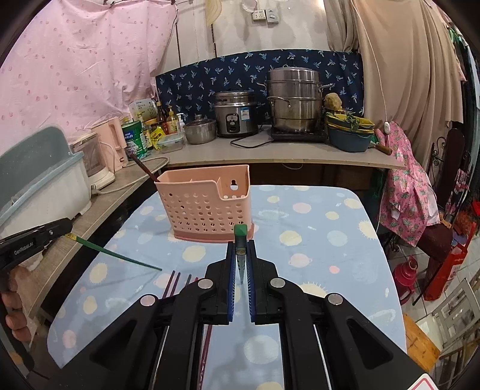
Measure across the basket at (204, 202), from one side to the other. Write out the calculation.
Real span ≈ 15.9 cm
Edge pixels: (201, 167), (207, 242)
Span in the image = √((207 − 201)² + (242 − 167)²) = 75 px
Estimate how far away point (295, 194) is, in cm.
51.1
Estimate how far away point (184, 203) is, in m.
0.350
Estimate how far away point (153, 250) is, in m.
0.383
